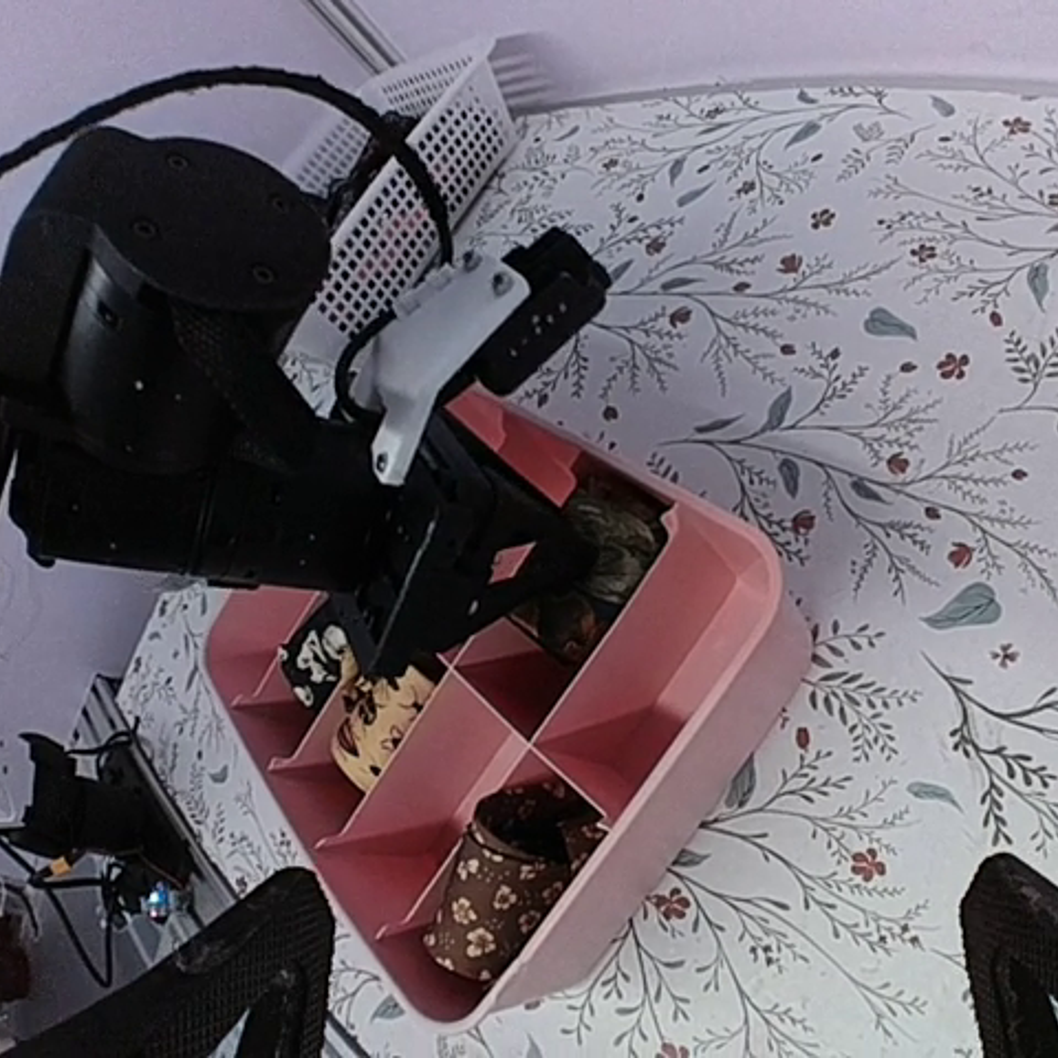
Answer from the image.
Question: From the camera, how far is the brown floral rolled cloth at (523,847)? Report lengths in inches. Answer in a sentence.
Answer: Looking through the camera, the brown floral rolled cloth at (523,847) is about 11 in away.

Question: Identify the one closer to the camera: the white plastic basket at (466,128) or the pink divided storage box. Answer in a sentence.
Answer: Out of the white plastic basket at (466,128) and the pink divided storage box, closest to the camera is the pink divided storage box.

